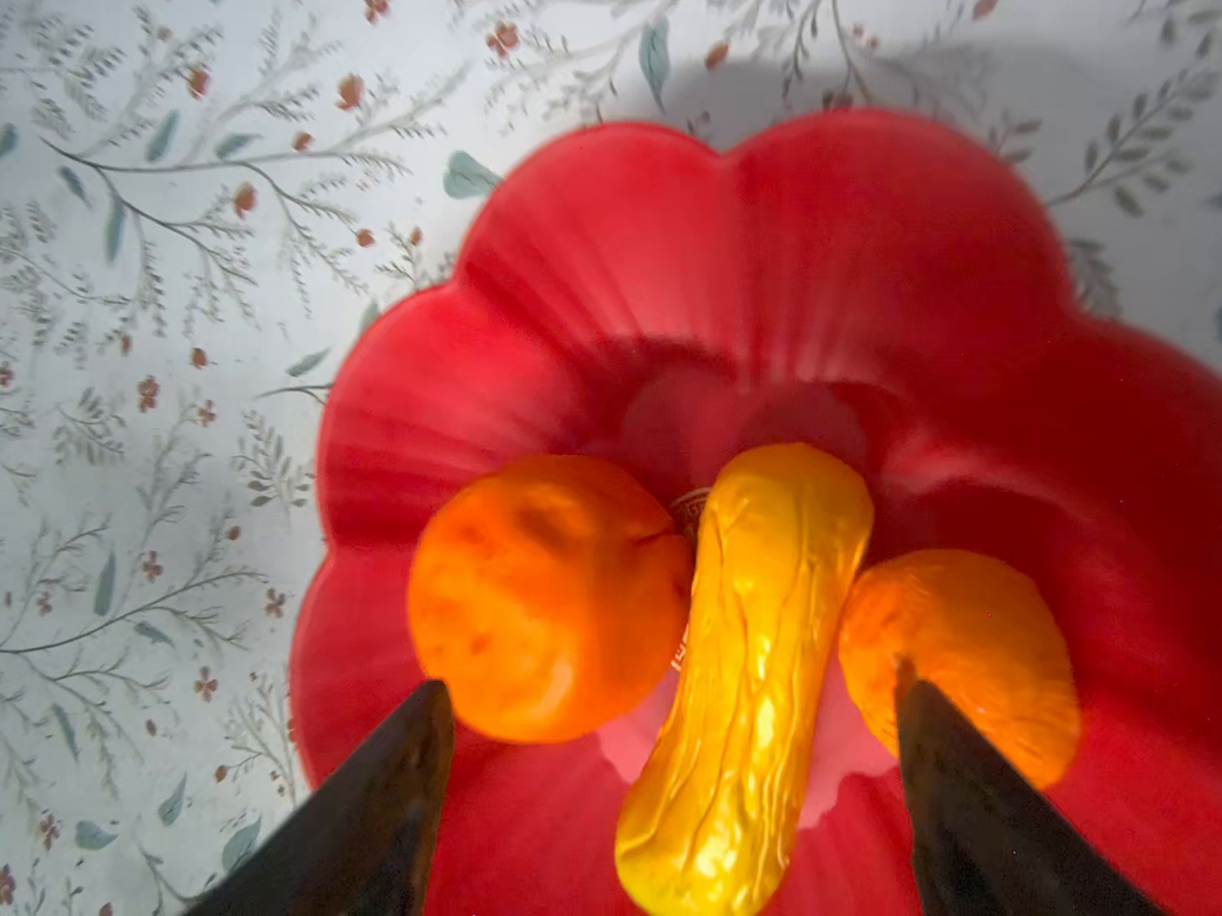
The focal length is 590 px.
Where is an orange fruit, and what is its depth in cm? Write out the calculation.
Pixel: (547, 595)
Edges: (467, 486), (633, 708)
Size in pixels = √((633 − 467)² + (708 − 486)²) = 277 px
True size ≈ 6.7 cm
Distance from the camera = focal length × true size / size in pixels = 590 × 6.7 / 277 = 14.3 cm
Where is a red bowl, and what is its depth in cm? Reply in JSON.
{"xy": [686, 304], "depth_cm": 18.0}
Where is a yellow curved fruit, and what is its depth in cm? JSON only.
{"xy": [710, 816], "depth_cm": 14.2}
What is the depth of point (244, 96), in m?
0.286
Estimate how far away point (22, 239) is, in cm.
34.1
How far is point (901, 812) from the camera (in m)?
0.162
